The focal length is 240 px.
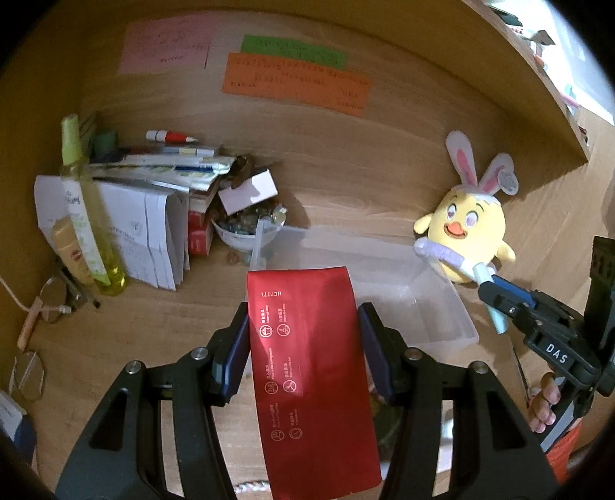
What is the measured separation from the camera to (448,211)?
368 millimetres

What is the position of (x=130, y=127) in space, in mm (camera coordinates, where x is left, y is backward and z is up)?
(270, -249, 184)

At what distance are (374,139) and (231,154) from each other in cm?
22.4

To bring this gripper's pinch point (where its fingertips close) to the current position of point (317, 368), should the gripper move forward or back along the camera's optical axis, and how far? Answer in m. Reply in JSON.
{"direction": "back", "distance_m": 0.036}

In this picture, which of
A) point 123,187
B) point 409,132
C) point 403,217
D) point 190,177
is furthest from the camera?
point 403,217

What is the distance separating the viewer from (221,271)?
30.7 cm

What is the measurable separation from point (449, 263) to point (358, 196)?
19.7cm

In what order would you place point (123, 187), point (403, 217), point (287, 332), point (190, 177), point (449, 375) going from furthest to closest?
point (403, 217), point (190, 177), point (123, 187), point (287, 332), point (449, 375)

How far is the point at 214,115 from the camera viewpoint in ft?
0.91

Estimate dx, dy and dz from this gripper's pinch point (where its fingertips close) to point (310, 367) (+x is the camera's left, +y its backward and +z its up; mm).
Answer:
(-2, 36, -17)

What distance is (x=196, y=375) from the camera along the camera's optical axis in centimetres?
6.3

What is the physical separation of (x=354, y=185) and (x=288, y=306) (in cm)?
32.4

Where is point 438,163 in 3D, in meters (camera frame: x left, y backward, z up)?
(-0.248, -0.376, 0.161)

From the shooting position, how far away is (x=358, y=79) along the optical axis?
0.892 feet

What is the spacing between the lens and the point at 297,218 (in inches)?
16.23

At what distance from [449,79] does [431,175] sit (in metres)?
0.19

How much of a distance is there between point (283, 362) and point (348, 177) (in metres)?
0.34

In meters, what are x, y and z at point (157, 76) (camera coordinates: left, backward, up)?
(0.212, -0.214, 0.243)

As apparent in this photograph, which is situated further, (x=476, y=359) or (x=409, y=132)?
(x=409, y=132)

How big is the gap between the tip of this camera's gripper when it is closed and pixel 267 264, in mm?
196

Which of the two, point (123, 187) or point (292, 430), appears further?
point (123, 187)

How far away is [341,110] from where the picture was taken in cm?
30.2

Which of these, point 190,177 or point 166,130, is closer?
point 190,177

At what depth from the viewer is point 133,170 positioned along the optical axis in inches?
7.73

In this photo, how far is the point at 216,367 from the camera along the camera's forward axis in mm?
69

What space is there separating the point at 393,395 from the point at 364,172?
36.7cm

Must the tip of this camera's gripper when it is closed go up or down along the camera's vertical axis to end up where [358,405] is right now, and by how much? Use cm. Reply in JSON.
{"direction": "down", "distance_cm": 3.5}
